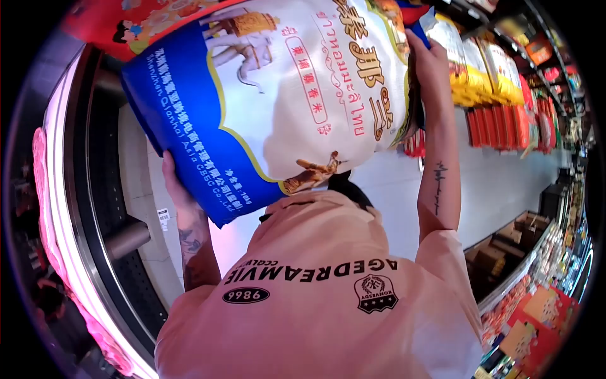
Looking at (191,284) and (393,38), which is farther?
(191,284)

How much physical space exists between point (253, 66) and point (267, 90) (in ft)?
0.100

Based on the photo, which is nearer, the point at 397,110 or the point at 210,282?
the point at 397,110

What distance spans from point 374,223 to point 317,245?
241 millimetres

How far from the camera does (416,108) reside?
10.21 inches

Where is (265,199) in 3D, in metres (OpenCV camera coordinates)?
(-0.055, 0.009, 0.264)

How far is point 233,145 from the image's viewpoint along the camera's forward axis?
200mm

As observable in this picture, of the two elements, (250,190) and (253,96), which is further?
(250,190)

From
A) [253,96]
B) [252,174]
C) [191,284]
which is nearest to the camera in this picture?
[253,96]

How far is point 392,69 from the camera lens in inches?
8.09

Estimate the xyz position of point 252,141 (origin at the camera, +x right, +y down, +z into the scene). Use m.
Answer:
(-0.058, -0.056, 0.203)

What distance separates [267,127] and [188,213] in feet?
0.617

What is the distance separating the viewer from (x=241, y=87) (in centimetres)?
16.8

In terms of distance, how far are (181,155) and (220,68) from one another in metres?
0.109

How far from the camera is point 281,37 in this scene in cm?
15.5

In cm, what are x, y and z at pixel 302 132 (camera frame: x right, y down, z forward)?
(-0.3, -6.8, 21.3)

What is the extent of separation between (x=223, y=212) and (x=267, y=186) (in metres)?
0.081

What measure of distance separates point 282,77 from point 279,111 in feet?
0.124

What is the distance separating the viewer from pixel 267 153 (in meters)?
0.215

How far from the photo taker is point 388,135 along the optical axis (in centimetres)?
26.3

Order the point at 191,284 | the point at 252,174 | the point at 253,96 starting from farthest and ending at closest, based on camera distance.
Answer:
the point at 191,284 → the point at 252,174 → the point at 253,96

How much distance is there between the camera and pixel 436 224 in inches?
11.28

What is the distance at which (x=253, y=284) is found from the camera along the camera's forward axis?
0.209m
